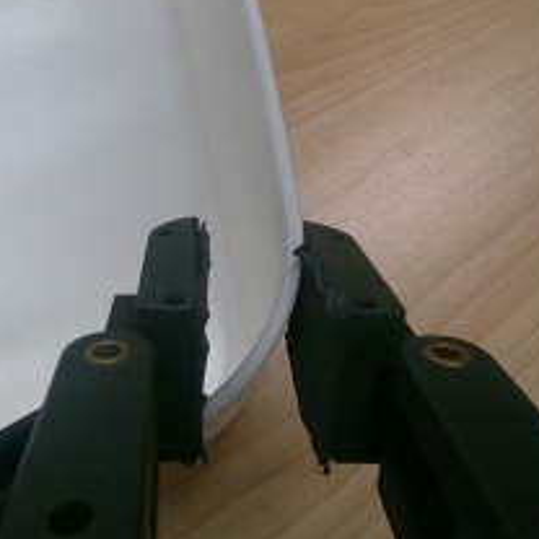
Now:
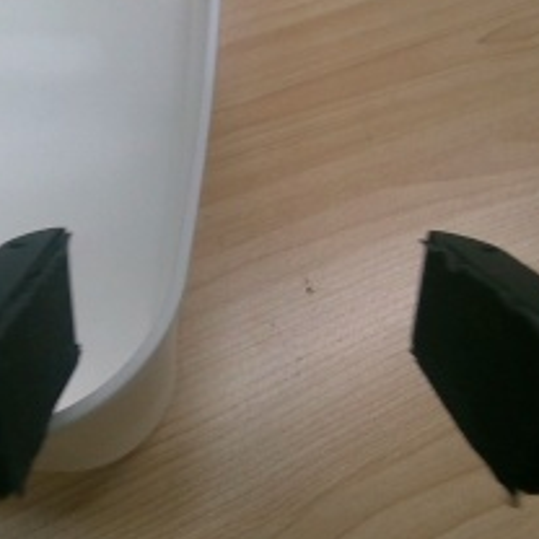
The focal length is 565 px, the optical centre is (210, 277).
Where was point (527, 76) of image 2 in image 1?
[274, 0]
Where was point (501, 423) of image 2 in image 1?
on the gripper
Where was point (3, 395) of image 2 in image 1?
on the gripper
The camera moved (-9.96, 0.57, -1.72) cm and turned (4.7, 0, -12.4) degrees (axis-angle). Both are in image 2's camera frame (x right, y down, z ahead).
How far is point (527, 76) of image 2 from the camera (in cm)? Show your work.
In image 1: (274, 0)
Lens distortion: small
Without the rotation = (274, 0) rotated by (-4.7, 0, 12.4) degrees = (323, 74)
Disparity in x = 323 - 527 = -204 px
Pixels from centre = 323 - 210 = 113 px
Depth = (focal length · move right - pixels from centre · move ahead) / disparity = (565 · (-9.96) - 113 · (-1.72)) / (-204) = (-5627.4 - (-194.36)) / (-204) = -5433.04 / (-204) = 26.6 cm
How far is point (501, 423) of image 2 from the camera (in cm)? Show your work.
In image 1: it moves with the camera, so can't triangulate
Depth by eye ≈ 8.1 cm
